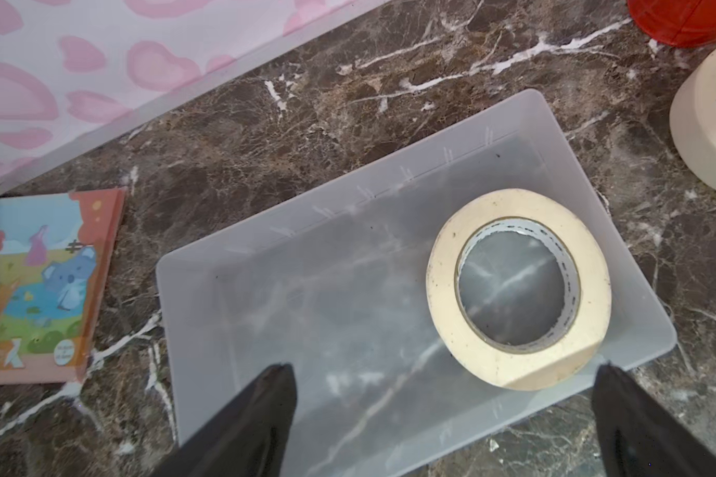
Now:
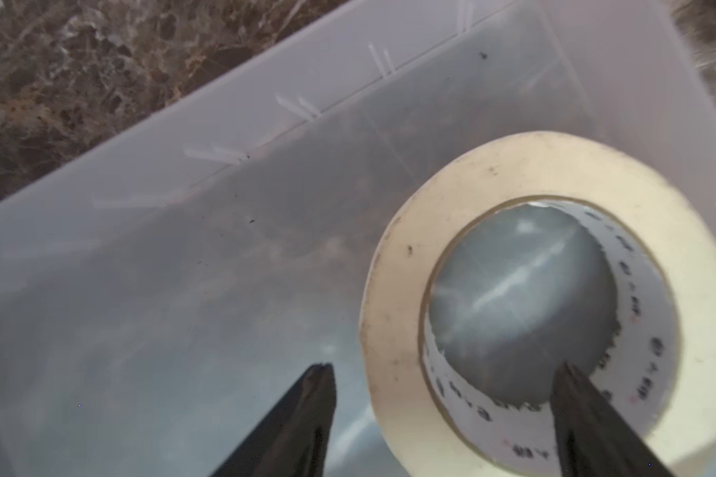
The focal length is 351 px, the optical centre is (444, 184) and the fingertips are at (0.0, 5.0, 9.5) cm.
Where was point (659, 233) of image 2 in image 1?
[571, 239]
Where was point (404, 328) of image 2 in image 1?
[448, 269]
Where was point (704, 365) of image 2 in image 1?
[592, 305]
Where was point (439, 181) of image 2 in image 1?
[470, 206]
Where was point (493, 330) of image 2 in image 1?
[513, 299]
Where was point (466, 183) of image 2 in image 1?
[482, 207]
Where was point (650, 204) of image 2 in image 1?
[567, 225]
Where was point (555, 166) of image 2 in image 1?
[524, 203]
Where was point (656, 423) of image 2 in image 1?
[567, 332]
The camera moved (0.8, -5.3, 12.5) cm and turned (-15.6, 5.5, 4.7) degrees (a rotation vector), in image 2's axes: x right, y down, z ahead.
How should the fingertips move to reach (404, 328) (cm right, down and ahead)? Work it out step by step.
Match in image 1: (448, 269)
Lens distortion: small
Without the rotation = (448, 269) rotated by (15.6, -5.5, -4.7) degrees = (417, 173)
Parallax in y = 173 - 328 = -155 px
Pixels from centre = 173 - 184 = -11 px
Depth = (focal length × move down - pixels from centre × move ahead) / parallax = (351 × (-5.3) - (-11) × 12.5) / (-155) = (-1860.3 - (-137.5)) / (-155) = -1722.8 / (-155) = 11.1 cm
Right of the camera ≈ -1.3 cm
Down from the camera ≈ 4.3 cm
Offset = (right, down, depth) - fingertips = (-1.3, 4.3, 11.1) - (0.0, 5.0, 9.5) = (-1.3, -0.7, 1.6) cm
Would the fingertips close on that exact spot? no
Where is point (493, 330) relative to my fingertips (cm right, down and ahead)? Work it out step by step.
Match in image 1: (513, 299)
Lens distortion: small
Without the rotation = (513, 299) rotated by (15.6, -5.5, -4.7) degrees = (481, 194)
Parallax in y = 194 - 330 = -136 px
Pixels from centre = 194 - 184 = 10 px
Depth = (focal length × move down - pixels from centre × move ahead) / parallax = (351 × (-5.3) - 10 × 12.5) / (-136) = (-1860.3 - 125) / (-136) = -1985.3 / (-136) = 14.6 cm
Right of the camera ≈ 2.1 cm
Down from the camera ≈ 5.7 cm
Offset = (right, down, depth) - fingertips = (2.1, 5.7, 14.6) - (0.0, 5.0, 9.5) = (2.1, 0.7, 5.1) cm
Would the fingertips close on that exact spot? no
